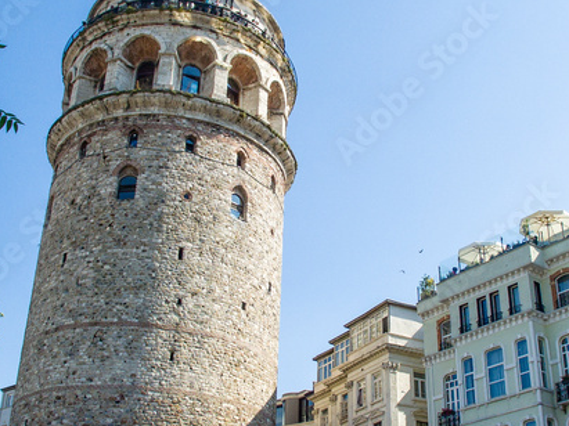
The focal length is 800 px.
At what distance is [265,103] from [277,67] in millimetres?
2303

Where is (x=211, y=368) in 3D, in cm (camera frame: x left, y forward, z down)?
(245, 2683, 524)

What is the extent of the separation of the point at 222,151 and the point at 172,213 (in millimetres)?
3498

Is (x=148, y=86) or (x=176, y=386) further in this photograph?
(x=148, y=86)

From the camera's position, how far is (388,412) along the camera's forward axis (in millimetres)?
32809

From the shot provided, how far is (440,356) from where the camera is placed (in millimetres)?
30044

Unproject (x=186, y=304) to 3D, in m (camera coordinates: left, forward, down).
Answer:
(3.30, 27.12, 3.12)

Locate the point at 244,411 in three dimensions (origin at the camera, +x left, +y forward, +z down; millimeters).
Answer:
(1361, 27335, 6824)

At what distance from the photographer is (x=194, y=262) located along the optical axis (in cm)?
2791

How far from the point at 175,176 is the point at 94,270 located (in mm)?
4449

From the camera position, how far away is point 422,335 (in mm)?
35445

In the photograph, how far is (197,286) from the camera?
2757 cm

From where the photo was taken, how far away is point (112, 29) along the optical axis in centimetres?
3256

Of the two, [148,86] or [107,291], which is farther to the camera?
[148,86]

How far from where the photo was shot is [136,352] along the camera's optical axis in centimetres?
2586

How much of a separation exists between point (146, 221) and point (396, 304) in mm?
13453

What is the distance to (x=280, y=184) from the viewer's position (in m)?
32.9

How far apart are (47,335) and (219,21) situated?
14.0 metres

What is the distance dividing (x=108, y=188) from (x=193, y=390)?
794cm

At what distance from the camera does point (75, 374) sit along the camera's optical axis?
25.8m
